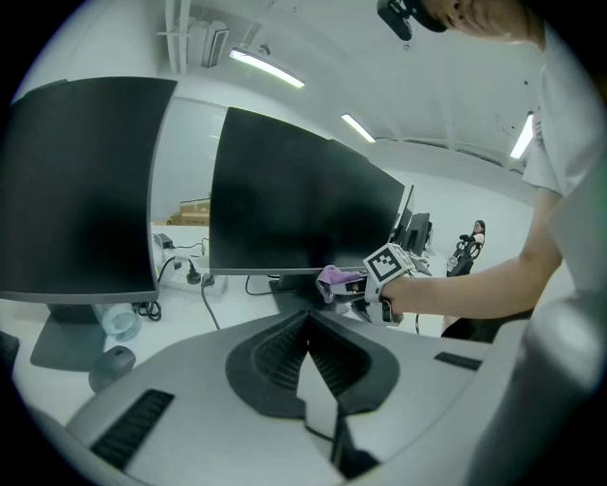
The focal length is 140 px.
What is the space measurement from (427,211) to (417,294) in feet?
13.16

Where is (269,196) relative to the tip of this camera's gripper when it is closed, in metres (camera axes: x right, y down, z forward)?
(-0.079, -0.140, 0.160)

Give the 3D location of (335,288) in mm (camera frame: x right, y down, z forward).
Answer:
(72, 116, 338)

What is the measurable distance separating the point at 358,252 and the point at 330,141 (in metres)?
0.32

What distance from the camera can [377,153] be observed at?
384.2cm

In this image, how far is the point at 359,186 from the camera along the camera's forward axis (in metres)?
0.35

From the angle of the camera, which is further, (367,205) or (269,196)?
(367,205)

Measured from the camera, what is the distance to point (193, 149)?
5.653 ft

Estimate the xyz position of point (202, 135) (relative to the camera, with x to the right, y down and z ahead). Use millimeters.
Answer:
(-1683, -1725, 1713)

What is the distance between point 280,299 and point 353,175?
1.301ft

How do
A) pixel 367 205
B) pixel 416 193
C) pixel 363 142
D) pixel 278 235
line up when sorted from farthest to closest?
pixel 363 142 → pixel 416 193 → pixel 367 205 → pixel 278 235

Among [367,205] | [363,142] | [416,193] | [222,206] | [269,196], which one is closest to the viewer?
[222,206]

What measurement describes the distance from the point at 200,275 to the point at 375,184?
56.2 centimetres

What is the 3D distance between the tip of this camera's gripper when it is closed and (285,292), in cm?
35.5

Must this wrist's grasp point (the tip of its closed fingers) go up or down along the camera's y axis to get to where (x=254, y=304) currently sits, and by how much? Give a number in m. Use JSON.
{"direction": "down", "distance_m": 0.125}

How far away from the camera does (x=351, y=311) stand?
41.9 cm

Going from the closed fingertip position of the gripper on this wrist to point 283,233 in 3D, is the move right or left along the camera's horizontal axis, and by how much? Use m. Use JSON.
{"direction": "left", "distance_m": 0.058}

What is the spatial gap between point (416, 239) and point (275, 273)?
3.869 feet

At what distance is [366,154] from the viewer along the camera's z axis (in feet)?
13.36

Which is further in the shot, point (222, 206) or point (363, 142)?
point (363, 142)

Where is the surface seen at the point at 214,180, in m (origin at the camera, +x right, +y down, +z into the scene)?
(-0.161, -0.106, 0.218)

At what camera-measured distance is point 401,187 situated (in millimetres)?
424

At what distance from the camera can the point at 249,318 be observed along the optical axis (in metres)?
0.32

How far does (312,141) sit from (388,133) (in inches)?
190.36

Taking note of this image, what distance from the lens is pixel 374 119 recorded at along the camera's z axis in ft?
9.44

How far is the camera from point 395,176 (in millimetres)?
3476

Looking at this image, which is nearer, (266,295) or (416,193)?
(266,295)
